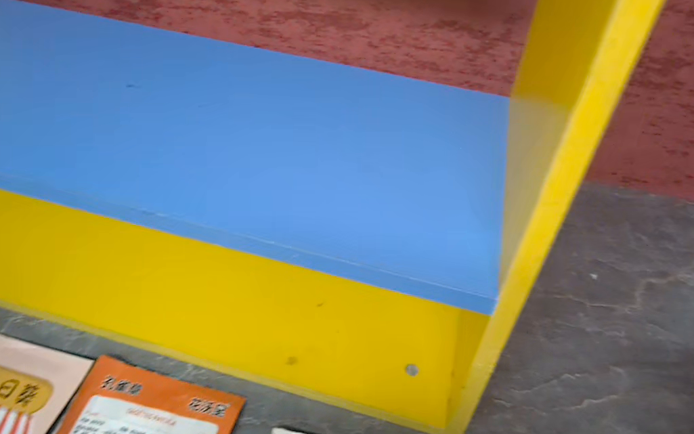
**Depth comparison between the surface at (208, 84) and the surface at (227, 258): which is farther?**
the surface at (227, 258)

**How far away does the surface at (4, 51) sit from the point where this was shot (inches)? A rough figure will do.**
around 14 in

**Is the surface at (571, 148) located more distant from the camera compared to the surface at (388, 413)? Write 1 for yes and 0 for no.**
0

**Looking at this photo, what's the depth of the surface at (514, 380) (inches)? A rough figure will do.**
around 13 in

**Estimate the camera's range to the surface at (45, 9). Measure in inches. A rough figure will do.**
around 17 in

